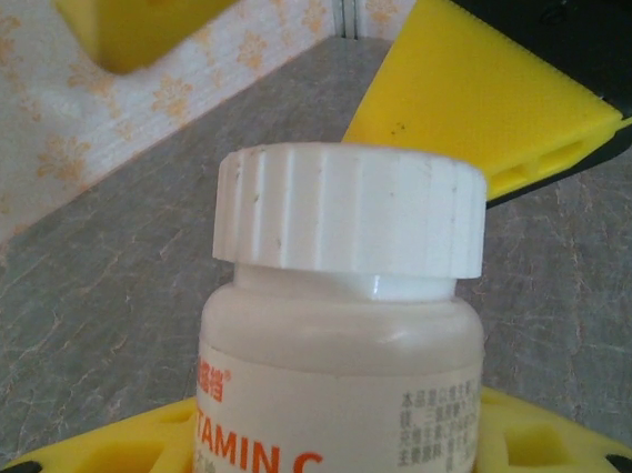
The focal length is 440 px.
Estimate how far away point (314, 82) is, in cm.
59.0
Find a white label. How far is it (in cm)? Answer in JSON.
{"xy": [290, 441], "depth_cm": 5.3}
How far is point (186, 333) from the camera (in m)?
0.319
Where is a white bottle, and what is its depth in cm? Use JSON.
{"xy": [342, 346], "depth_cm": 5.2}
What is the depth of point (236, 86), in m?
0.593
